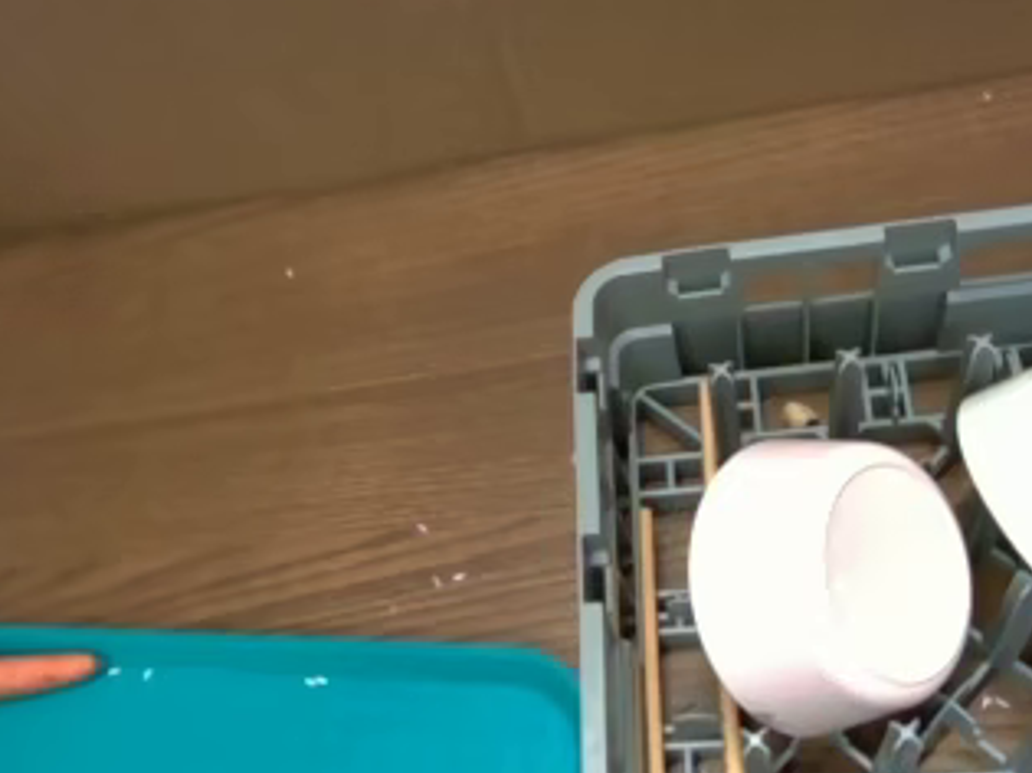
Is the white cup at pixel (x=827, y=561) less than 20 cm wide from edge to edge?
yes
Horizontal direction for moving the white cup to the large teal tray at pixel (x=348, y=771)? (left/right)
left
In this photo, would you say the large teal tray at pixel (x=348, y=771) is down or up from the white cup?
down
